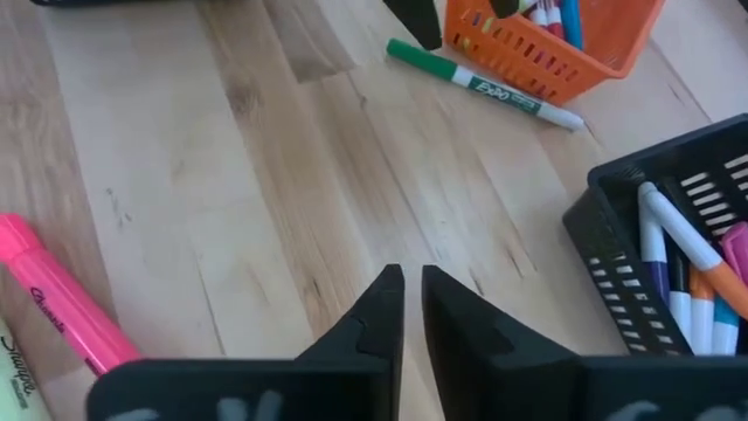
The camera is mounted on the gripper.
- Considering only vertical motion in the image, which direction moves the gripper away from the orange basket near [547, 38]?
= down
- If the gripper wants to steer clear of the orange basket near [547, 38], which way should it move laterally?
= left
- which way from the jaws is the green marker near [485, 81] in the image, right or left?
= right
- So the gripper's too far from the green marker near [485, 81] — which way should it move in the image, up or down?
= up
